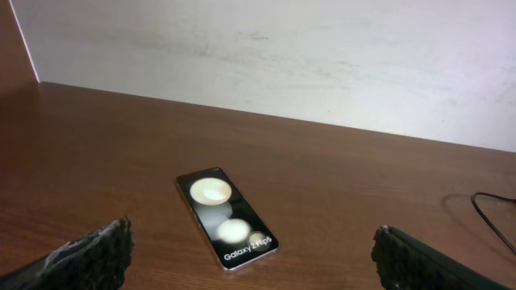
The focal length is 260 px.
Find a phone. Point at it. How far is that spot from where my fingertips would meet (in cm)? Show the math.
Where the fingertips would meet: at (255, 238), depth ≈ 9.5 cm
Phone: at (243, 240), depth ≈ 30.0 cm
Ahead = object depth - fingertip depth = 30.0 - 9.5 = 20.5 cm
Right of the fingertips ≈ -1.7 cm
Down from the fingertips ≈ 7.5 cm
Straight-line distance = sqrt(ahead^2 + right^2 + down^2) = sqrt(20.5^2 + (-1.7)^2 + 7.5^2) = 21.9 cm
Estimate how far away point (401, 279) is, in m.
0.082
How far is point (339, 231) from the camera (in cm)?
33.6
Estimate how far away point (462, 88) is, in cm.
56.3
